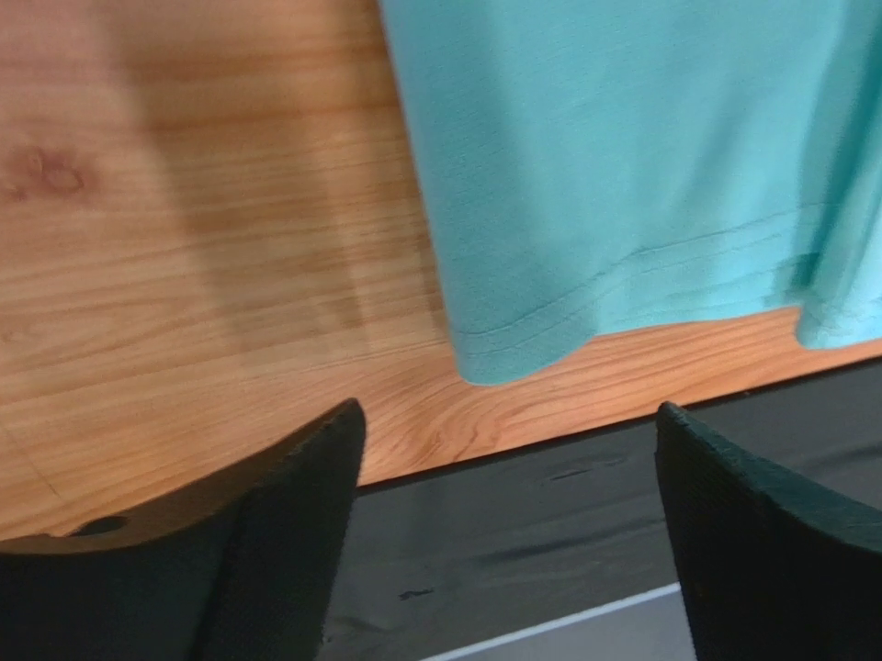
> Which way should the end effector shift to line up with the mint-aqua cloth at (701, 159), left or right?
right
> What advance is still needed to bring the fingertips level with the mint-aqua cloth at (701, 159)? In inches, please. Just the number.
2.0
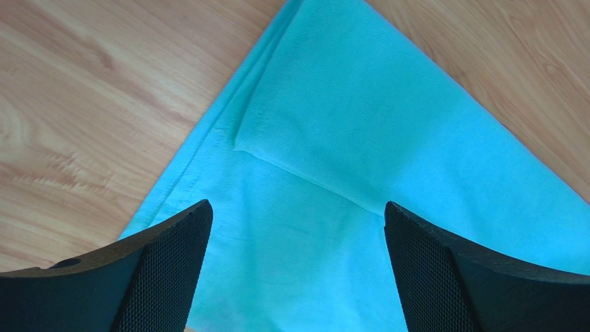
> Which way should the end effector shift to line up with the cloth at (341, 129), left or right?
right
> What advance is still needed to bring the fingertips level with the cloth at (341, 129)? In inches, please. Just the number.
3.6
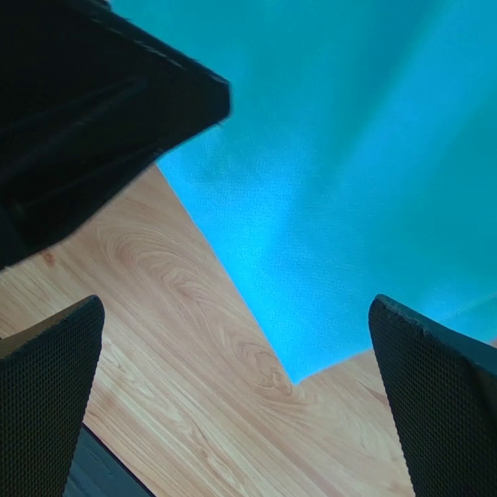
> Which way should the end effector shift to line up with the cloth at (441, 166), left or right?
right
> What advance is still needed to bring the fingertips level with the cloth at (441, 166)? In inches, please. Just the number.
2.4
